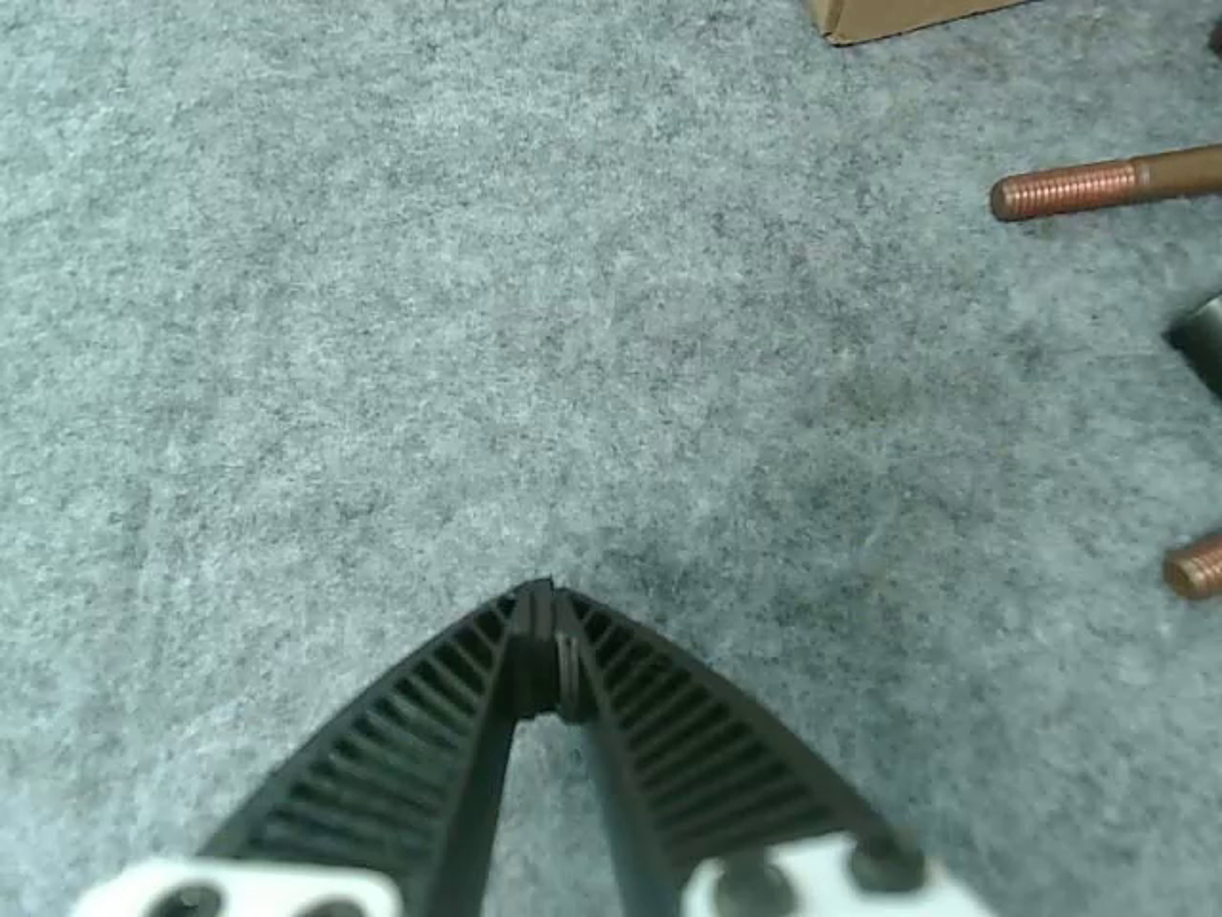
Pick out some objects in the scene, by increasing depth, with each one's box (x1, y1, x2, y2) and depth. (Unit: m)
1. black metal part: [850, 833, 928, 894], 0.076 m
2. black metal part: [202, 581, 888, 917], 0.089 m
3. copper threaded bolt: [1163, 533, 1222, 600], 0.158 m
4. black metal part: [1165, 294, 1222, 397], 0.171 m
5. copper threaded bolt: [991, 145, 1222, 222], 0.186 m

